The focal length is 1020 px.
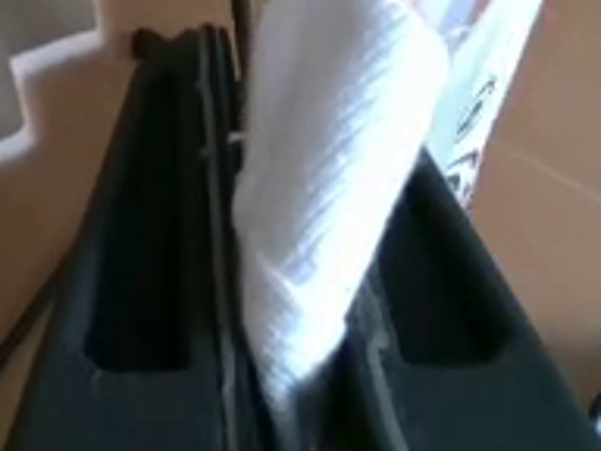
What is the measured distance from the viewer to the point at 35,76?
4.619 feet

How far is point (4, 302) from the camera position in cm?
134.0

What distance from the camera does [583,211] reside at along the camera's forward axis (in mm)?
1441

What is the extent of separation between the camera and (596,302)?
1.394m

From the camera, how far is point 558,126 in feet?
4.880

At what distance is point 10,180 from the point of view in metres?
1.404

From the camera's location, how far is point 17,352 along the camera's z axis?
1.307m
